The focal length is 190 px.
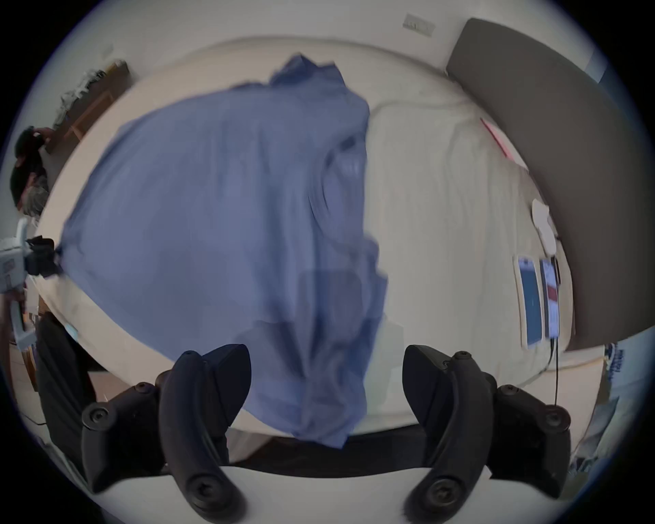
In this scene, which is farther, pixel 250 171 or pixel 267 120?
pixel 267 120

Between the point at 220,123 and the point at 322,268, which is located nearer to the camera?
the point at 322,268

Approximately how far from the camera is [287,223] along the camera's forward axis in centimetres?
20.1

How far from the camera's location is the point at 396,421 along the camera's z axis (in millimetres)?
166

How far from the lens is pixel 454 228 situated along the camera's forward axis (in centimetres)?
22.3

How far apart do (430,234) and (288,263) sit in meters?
0.171

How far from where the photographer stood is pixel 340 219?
0.208 m

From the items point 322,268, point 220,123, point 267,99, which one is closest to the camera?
point 322,268

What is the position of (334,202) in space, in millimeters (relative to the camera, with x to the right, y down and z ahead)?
(8, -68, 213)

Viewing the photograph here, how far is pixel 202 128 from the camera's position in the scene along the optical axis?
0.750 feet

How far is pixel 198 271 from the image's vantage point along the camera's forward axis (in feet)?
0.602

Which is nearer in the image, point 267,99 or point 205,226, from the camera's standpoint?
point 205,226

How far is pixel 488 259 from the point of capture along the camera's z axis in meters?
0.220

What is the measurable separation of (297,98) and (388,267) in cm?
33.8

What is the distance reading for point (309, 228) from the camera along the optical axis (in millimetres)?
201

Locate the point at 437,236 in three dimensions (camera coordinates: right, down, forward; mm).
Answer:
(138, -32, 216)

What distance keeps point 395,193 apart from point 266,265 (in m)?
0.178

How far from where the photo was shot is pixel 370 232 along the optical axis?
0.682ft

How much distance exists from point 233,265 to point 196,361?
13.7cm

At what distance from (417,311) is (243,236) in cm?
20.4

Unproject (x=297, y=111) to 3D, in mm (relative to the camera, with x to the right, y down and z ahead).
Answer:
(-50, -251, 256)

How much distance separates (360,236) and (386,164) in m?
0.121

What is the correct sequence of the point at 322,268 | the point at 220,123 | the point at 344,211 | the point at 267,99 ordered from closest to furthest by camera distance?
the point at 322,268, the point at 344,211, the point at 220,123, the point at 267,99
